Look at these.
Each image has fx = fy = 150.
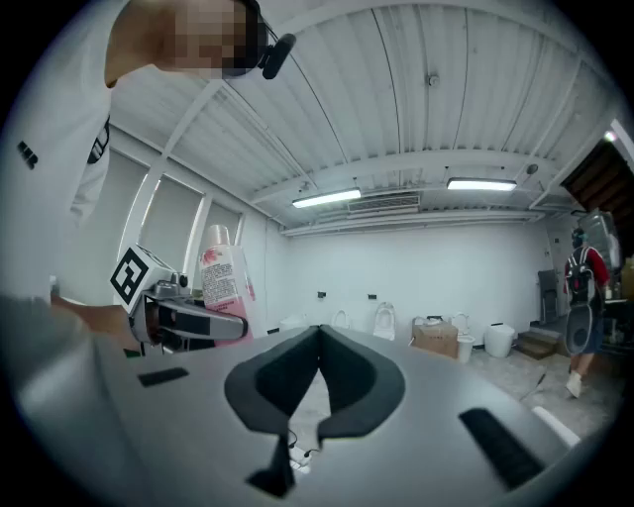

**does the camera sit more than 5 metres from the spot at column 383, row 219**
no

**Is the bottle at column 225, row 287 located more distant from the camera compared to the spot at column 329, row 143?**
no

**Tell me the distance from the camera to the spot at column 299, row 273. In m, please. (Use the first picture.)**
3.97 metres.

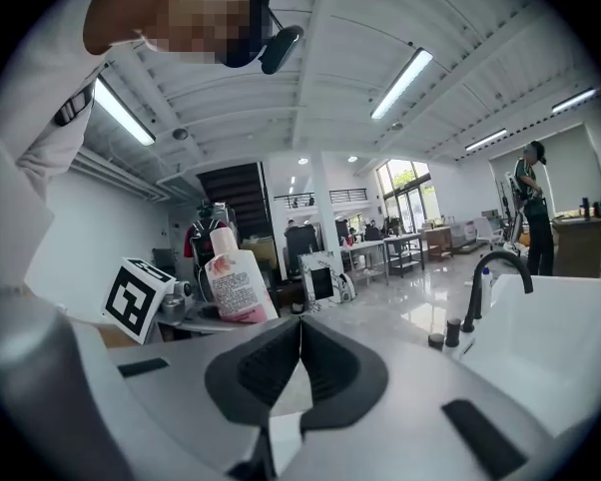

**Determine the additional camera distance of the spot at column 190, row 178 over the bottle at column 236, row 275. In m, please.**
Something like 2.38 metres.

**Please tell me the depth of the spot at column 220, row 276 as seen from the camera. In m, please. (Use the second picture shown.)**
It's about 0.16 metres away.

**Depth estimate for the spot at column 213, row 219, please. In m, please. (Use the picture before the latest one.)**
Somewhere near 2.53 metres.

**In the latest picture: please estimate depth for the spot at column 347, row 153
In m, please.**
It's about 2.81 metres away.

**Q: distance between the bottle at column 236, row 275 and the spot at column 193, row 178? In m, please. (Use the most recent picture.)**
3.48 metres or so.

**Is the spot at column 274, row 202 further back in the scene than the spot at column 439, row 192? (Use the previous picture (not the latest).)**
yes

